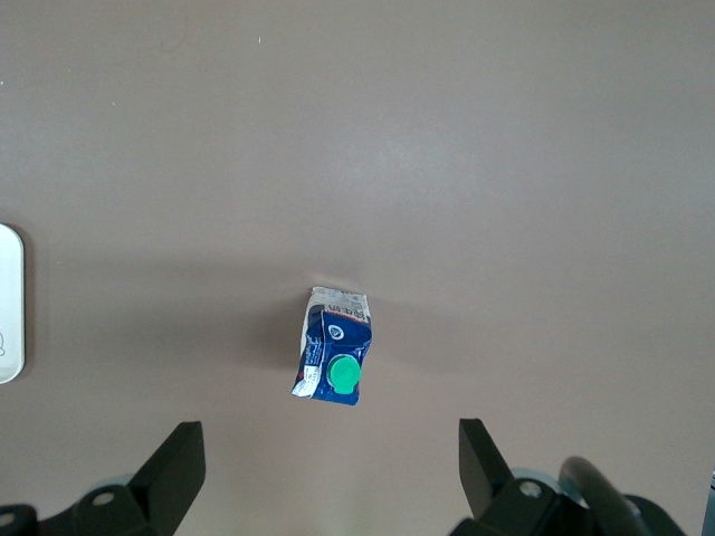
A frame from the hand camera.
For the green cap at (343, 369), the width is 3.1 centimetres.
The picture puts the green cap at (343, 369) at a depth of 41.4 centimetres.
